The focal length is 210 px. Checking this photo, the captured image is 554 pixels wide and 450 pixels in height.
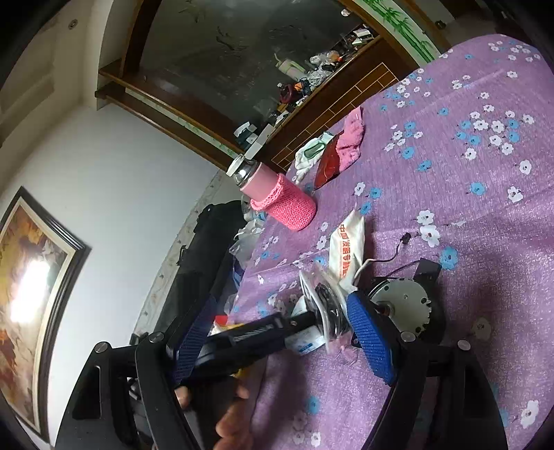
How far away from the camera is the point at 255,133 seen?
130.1 centimetres

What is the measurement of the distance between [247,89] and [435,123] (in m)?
1.308

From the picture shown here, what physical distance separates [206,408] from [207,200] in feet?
5.418

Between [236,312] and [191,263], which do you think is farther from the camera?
[191,263]

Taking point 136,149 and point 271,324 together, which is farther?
point 136,149

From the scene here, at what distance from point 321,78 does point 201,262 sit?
1254mm

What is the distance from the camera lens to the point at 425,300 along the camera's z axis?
0.114m

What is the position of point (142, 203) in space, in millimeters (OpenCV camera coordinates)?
(-1013, -232, 1323)

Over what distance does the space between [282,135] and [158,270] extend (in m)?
1.193

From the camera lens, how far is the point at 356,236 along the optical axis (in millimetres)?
226

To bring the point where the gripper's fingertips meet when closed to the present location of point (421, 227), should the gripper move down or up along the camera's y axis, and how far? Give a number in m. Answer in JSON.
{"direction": "up", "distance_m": 0.043}

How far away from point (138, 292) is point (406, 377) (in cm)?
151.0

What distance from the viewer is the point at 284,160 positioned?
1344 mm

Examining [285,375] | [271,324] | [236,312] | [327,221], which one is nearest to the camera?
[271,324]

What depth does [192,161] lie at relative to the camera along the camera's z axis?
1619 mm

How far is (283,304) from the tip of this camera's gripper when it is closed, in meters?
0.212

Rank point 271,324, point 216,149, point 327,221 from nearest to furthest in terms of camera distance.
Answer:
1. point 271,324
2. point 327,221
3. point 216,149

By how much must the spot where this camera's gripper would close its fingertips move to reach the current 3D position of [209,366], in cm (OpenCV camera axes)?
(-5.5, 6.3, 0.3)

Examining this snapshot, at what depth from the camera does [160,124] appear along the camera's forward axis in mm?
1340

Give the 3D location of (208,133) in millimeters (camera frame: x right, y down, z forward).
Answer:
(-502, -720, 1326)

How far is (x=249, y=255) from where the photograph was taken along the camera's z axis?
111.9cm

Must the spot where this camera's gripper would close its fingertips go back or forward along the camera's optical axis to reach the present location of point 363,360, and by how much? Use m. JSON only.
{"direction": "forward", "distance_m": 0.041}

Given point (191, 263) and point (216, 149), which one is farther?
point (216, 149)

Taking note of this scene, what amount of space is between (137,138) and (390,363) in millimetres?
1985

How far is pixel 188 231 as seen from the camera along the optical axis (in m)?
1.481

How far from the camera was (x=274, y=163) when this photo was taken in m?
1.394

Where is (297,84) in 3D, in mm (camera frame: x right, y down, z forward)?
(96, -825, 953)
